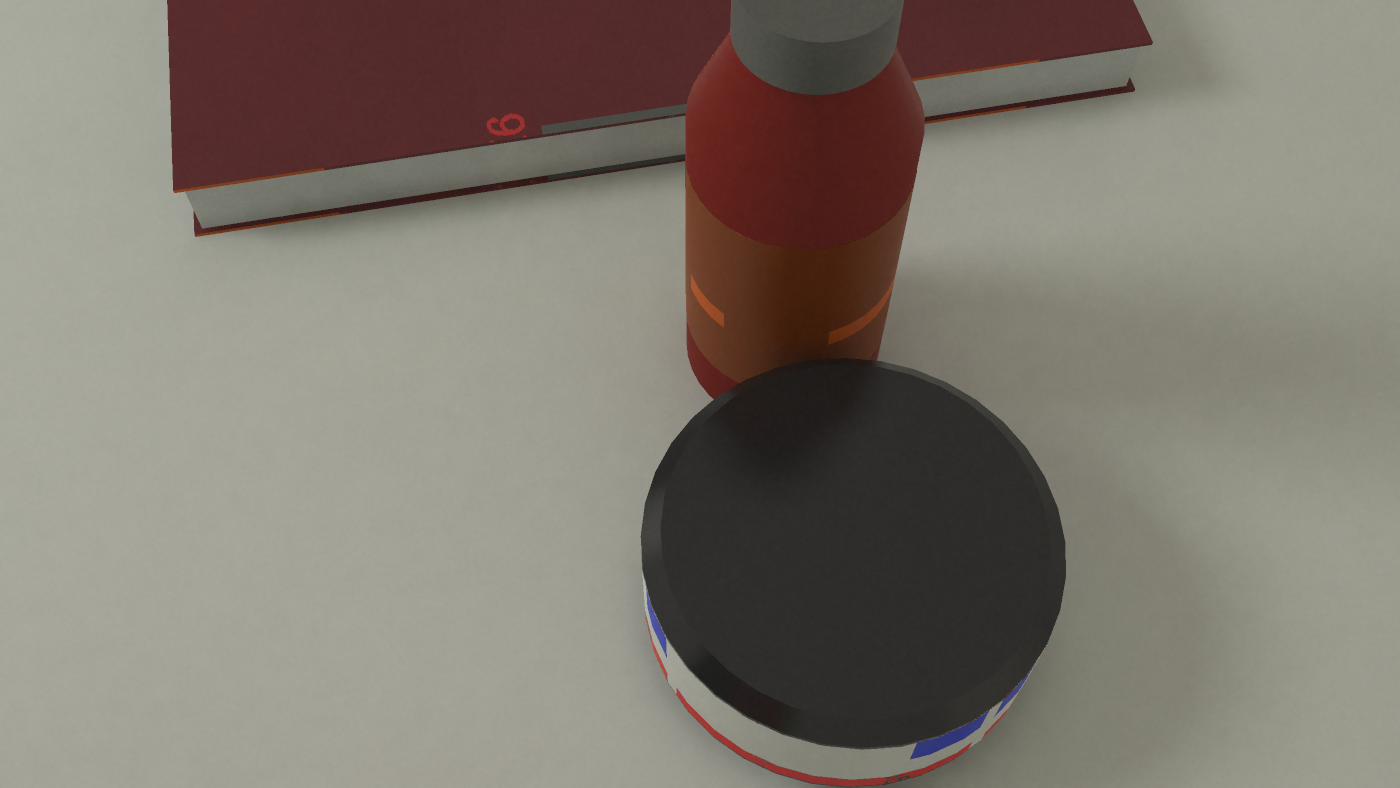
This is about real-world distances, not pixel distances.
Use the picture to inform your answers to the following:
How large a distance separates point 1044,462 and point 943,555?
6.1cm

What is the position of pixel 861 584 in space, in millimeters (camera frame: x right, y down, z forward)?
(31, 37, 290)

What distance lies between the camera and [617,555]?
1.085ft

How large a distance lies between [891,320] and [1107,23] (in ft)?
0.33

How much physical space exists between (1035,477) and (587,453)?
10.2cm

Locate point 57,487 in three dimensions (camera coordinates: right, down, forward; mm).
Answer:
(-146, 21, 338)

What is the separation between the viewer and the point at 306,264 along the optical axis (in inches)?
14.54

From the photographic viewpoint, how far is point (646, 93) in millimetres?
373

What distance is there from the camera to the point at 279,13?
0.39 metres

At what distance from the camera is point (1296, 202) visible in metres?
0.38

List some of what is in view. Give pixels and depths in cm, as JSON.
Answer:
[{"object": "bottle", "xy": [796, 186], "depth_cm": 27.3}]

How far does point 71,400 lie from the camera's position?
0.35 metres

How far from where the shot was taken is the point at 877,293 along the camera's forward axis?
12.32 inches

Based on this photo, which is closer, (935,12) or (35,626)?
(35,626)

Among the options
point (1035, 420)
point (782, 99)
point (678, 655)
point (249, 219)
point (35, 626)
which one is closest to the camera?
point (782, 99)

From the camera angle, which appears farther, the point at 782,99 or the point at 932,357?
the point at 932,357

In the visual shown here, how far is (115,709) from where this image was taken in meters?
0.31

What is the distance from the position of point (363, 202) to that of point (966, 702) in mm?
198
